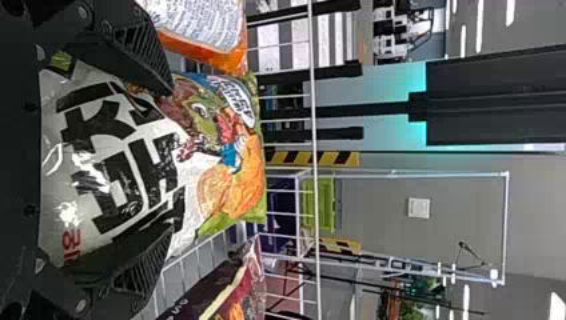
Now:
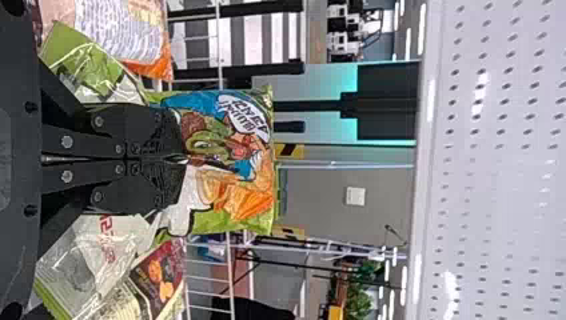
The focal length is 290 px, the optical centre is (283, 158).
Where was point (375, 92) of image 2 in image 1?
[448, 92]
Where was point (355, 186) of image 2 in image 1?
[418, 196]
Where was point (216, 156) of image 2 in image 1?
moved
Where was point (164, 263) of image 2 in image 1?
[246, 305]
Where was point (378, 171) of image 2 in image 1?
[445, 180]
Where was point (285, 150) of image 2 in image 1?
[338, 158]
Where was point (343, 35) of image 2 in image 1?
[390, 38]
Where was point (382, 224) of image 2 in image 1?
[455, 241]
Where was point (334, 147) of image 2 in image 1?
[392, 154]
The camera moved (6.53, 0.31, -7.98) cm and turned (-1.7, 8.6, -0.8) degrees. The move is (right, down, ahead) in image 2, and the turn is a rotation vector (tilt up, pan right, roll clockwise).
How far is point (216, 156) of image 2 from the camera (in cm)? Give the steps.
In image 1: it moved, so can't triangulate
Depth ≈ 23.1 cm
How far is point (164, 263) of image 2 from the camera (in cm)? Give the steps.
In image 1: (246, 305)
Lens distortion: small
Corrected for the turn = (246, 305) rotated by (1.7, -8.6, 0.8) degrees = (199, 298)
Shift in x = 199 - 164 = 35 px
Pixels from centre = 199 - 283 = -84 px
Depth = (focal length · move right - pixels from centre · move ahead) / shift = (290 · 6.53 - (-84) · (-7.98)) / 35 = (1893.7 - 670.32) / 35 = 1223.38 / 35 = 35.0 cm
